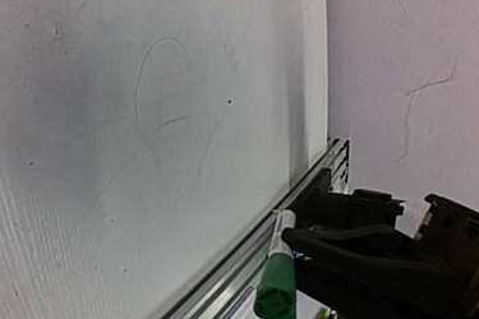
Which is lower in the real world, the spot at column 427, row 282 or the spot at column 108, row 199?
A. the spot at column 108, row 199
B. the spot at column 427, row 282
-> A. the spot at column 108, row 199
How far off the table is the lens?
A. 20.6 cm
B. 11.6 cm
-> A. 20.6 cm
